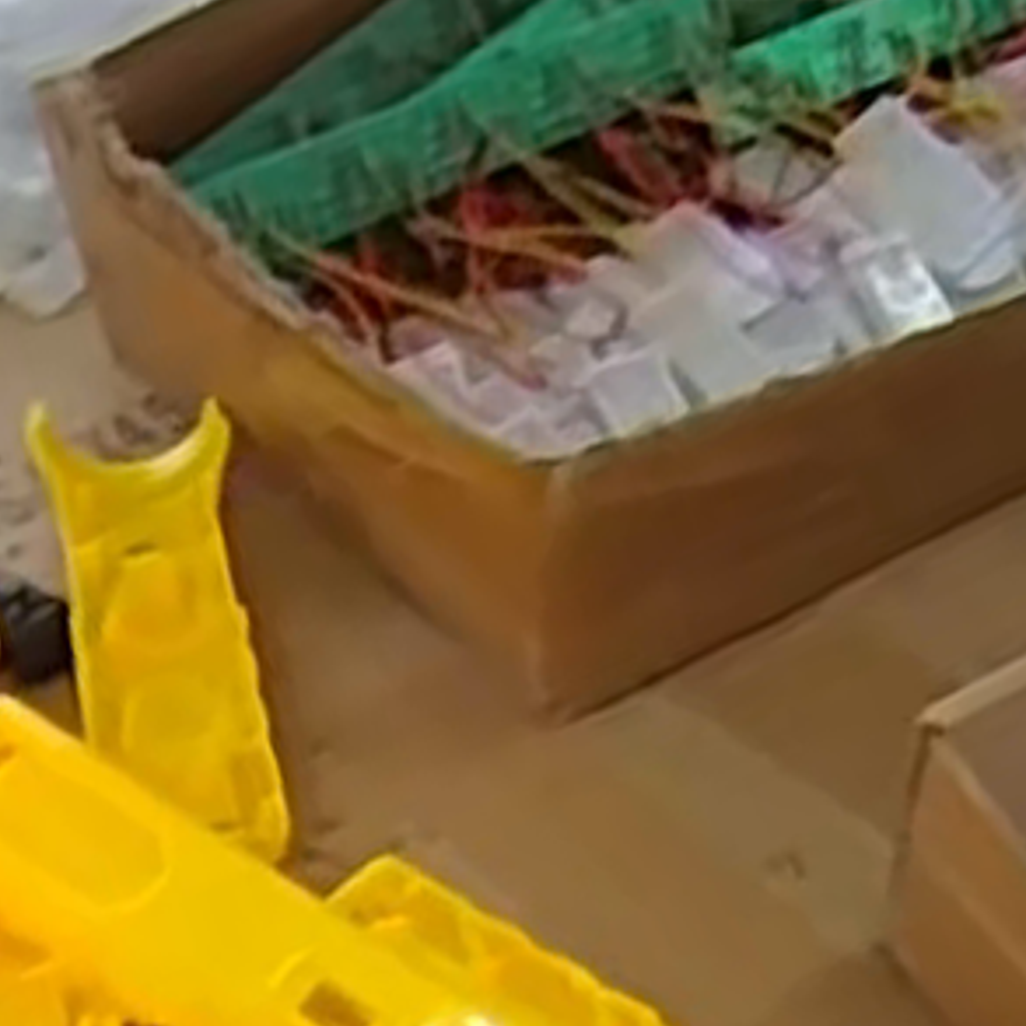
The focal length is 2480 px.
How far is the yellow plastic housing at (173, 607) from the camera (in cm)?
60.6
